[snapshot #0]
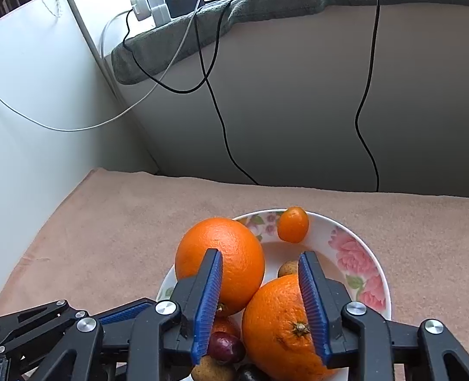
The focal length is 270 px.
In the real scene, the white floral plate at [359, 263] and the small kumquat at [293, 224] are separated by 61 mm, point to point.
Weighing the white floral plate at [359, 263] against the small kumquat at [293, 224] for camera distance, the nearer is the white floral plate.
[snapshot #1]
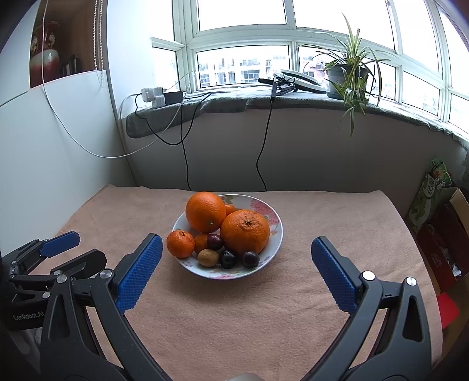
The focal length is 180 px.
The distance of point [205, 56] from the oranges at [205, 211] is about 1227 mm.
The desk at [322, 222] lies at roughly 305 mm from the camera.
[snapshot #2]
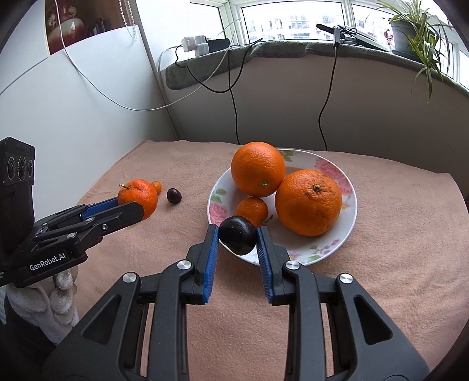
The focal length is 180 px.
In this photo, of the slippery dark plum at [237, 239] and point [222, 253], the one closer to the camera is the slippery dark plum at [237, 239].
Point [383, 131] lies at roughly 312 mm from the camera.
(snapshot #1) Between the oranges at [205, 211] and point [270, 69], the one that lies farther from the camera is point [270, 69].
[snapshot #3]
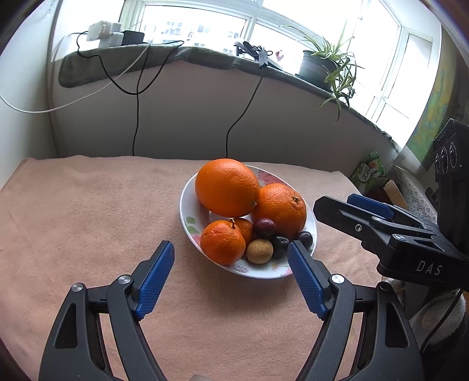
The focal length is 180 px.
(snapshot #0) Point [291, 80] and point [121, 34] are 410 mm apart.
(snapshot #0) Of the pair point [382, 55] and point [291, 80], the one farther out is point [291, 80].
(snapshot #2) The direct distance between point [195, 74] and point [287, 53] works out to 259 mm.
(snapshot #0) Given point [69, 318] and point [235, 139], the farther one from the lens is point [235, 139].
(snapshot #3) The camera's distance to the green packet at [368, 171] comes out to 665 mm.
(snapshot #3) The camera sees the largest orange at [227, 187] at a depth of 178 mm.
